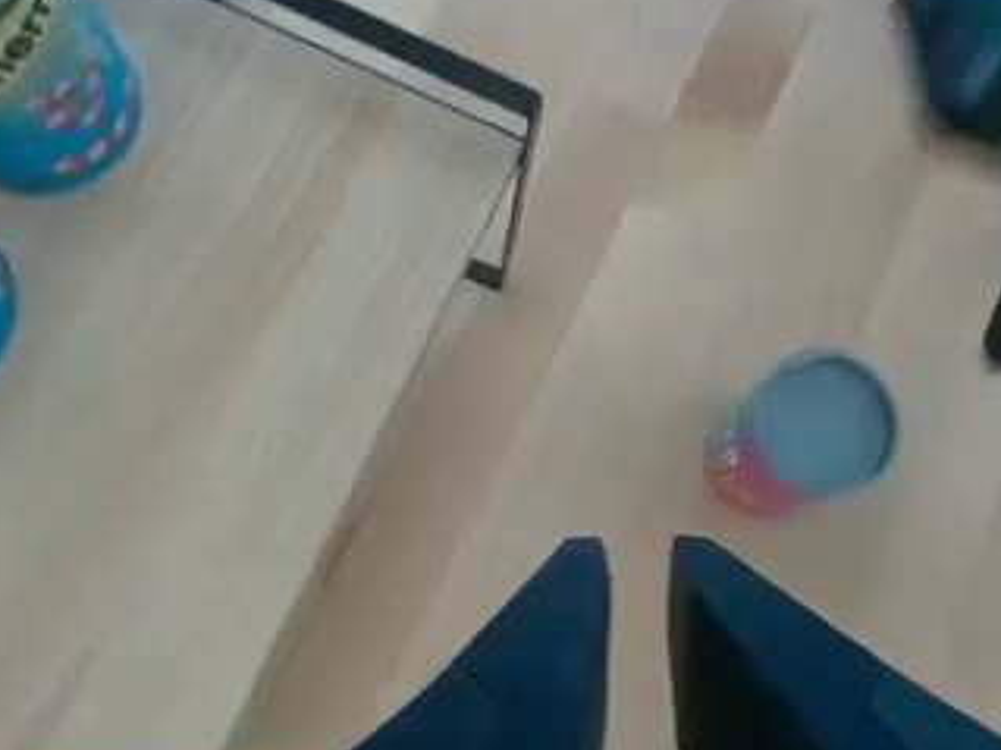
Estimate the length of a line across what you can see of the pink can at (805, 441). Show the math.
Real size ≈ 5.7 cm
Edges: (754, 390), (852, 488)
Size in pixels = sqrt((852 - 754)^2 + (488 - 390)^2) = 139 px
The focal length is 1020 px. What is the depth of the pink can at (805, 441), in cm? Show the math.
Distance = focal length * real size / size in pixels = 1020 * 5.7 / 139 = 41.8 cm
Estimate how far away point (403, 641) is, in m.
0.47
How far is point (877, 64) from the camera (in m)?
0.57
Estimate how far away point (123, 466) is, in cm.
33.4
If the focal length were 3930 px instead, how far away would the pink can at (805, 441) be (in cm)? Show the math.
Distance = focal length * real size / size in pixels = 3930 * 5.7 / 139 = 161.2 cm
